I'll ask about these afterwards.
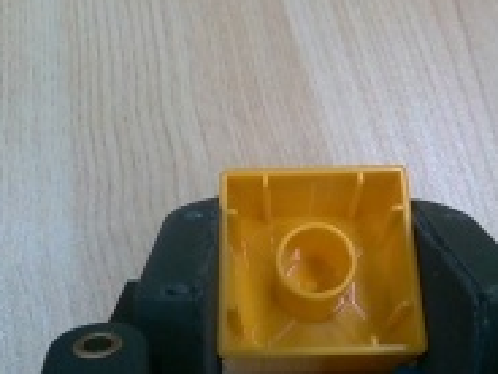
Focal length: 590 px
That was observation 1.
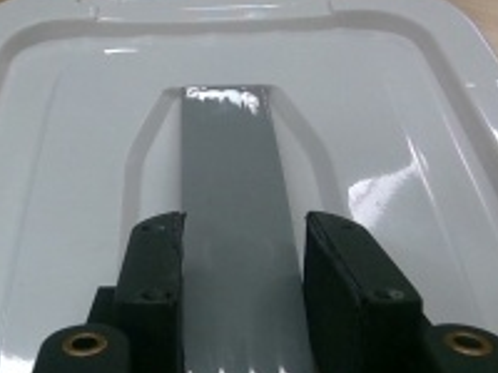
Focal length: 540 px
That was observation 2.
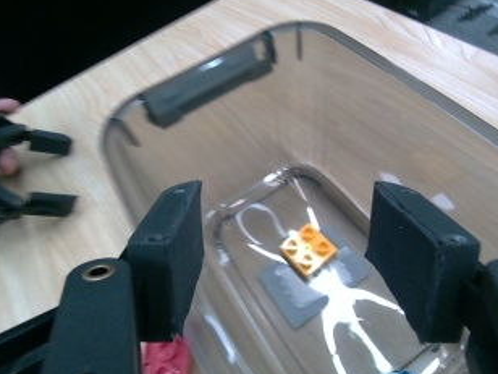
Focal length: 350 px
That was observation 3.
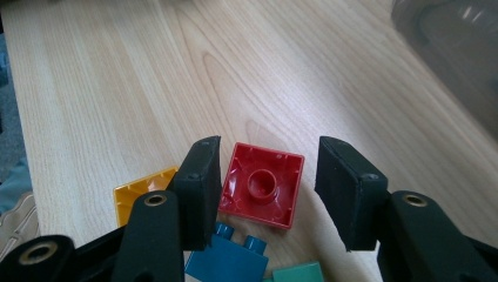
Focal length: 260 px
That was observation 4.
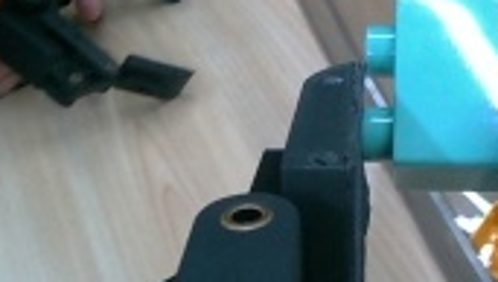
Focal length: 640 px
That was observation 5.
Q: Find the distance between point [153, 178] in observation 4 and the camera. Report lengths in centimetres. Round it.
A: 10
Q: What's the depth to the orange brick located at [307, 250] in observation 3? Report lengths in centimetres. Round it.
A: 27
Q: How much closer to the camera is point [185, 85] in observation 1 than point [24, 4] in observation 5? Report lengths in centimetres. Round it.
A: 21
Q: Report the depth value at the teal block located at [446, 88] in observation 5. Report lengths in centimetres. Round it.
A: 9
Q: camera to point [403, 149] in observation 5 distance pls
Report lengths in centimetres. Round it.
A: 9
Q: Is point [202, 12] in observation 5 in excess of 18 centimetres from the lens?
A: Yes
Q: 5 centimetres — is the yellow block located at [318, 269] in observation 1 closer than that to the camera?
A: No
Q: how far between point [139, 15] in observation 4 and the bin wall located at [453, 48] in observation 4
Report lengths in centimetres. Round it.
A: 21
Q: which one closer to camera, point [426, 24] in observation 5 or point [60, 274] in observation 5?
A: point [426, 24] in observation 5
